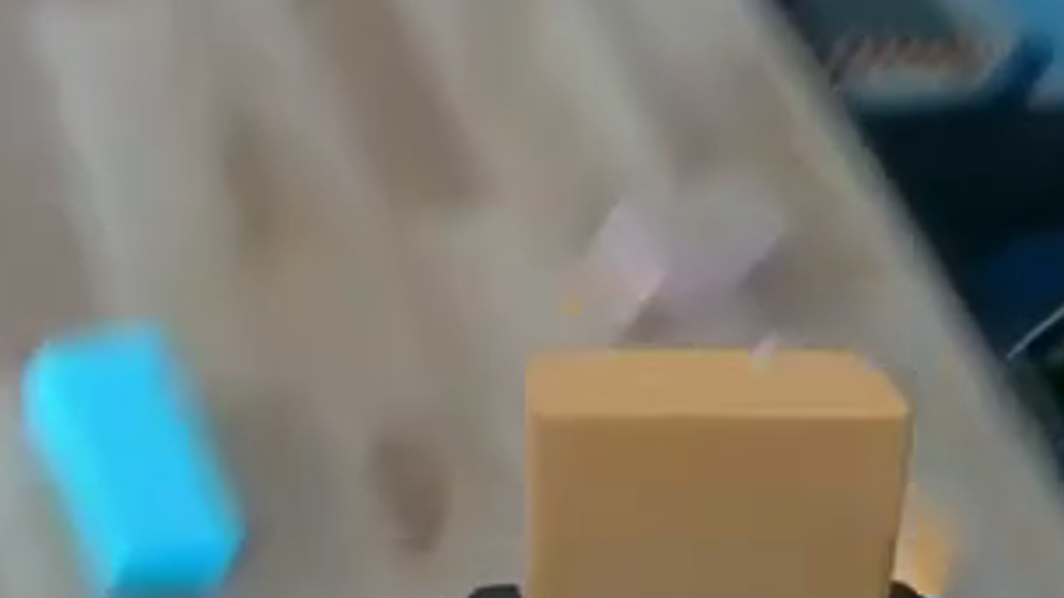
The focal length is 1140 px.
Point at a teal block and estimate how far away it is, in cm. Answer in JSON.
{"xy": [117, 428], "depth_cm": 26.6}
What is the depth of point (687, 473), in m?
0.09
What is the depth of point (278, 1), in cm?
40.8
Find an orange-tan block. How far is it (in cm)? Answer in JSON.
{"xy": [715, 459], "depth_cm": 8.9}
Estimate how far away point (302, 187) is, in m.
0.37
